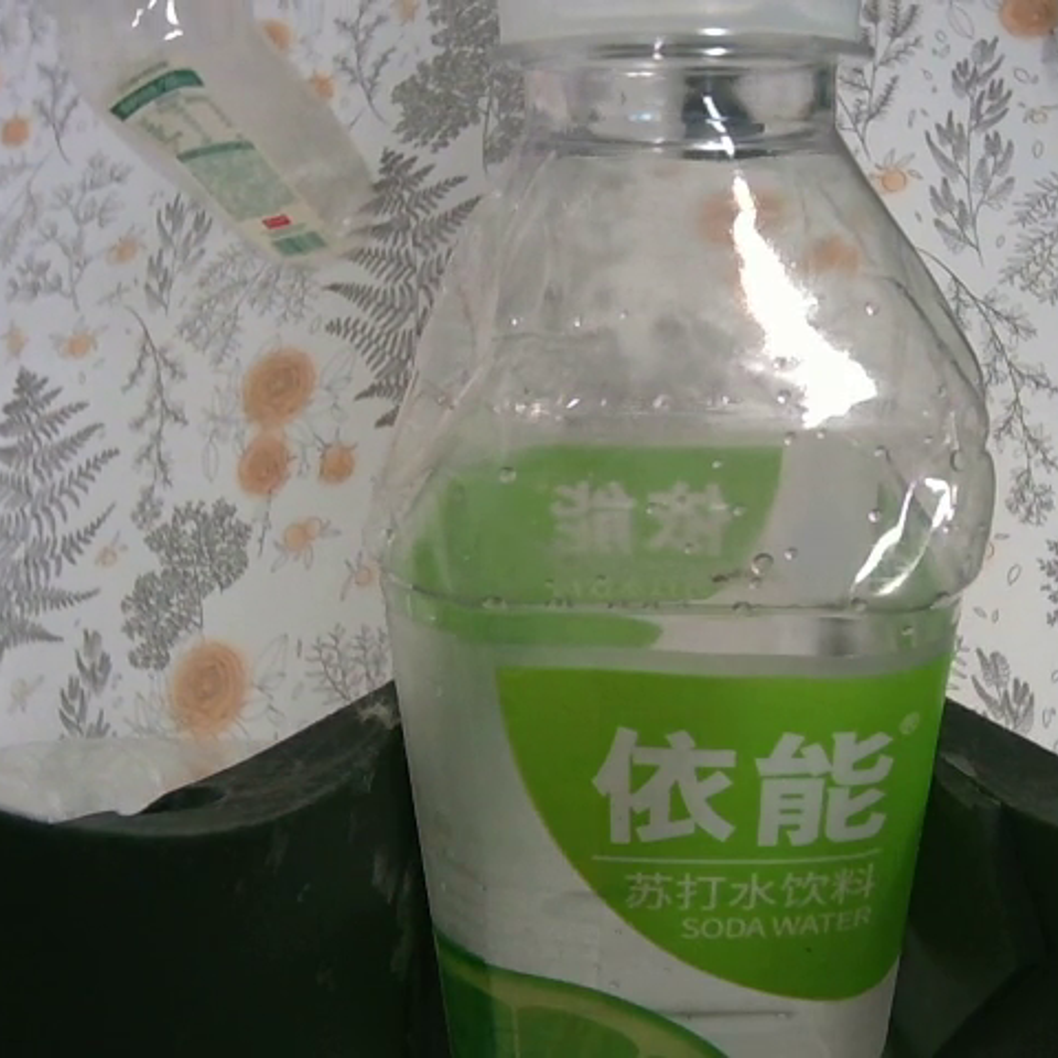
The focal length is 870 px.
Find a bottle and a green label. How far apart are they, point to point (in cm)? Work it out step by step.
Bottle: pixel (186, 78), depth ~ 32.9 cm
Green label: pixel (739, 814), depth ~ 7.3 cm
Gap across the image ~ 27.4 cm
Depth gap = 32.9 - 7.3 = 25.6 cm
Straight-line distance = sqrt(gap across the image**2 + depth gap**2) = sqrt(27.4**2 + 25.6**2) = 37.5 cm
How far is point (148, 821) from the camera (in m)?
0.068
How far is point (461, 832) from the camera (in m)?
0.079
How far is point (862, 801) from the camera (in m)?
0.075
